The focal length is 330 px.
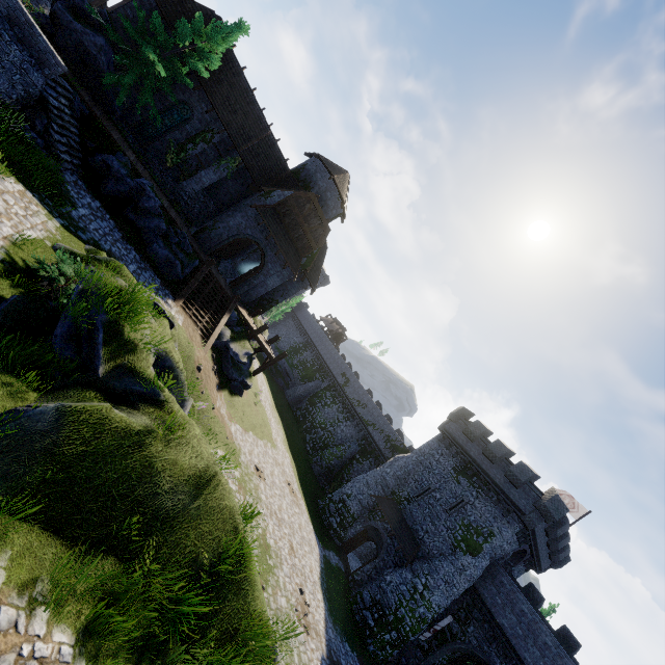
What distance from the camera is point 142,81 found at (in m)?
20.7

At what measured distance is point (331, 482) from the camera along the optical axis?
3706 cm

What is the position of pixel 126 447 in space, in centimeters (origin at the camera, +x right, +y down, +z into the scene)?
(-350, 195, 565)

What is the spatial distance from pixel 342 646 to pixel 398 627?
6222 millimetres

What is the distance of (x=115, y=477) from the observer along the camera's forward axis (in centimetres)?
535

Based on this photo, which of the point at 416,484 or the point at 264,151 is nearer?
the point at 264,151

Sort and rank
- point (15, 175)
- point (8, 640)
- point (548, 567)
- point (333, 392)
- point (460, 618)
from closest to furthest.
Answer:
point (8, 640) < point (15, 175) < point (460, 618) < point (548, 567) < point (333, 392)

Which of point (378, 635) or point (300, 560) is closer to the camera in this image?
point (300, 560)

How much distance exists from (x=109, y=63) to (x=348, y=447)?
37.2 m

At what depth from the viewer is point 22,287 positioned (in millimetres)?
7195

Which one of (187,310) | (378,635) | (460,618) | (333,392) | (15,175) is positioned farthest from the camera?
(333,392)

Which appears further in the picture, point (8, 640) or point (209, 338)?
point (209, 338)

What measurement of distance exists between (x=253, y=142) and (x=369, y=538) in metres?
33.7

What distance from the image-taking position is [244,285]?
2539 centimetres

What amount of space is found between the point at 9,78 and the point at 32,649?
58.7 ft

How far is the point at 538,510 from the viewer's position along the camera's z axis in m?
24.2

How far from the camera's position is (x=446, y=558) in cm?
2489

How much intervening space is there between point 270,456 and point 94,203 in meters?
19.3

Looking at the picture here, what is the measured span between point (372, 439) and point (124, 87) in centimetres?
3659

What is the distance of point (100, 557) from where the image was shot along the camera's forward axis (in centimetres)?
446

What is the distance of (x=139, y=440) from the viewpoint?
5.88m

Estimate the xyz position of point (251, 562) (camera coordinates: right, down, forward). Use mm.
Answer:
(-1753, 5010, 7238)

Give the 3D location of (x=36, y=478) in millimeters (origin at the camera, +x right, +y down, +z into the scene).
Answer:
(-4060, 2005, 4566)
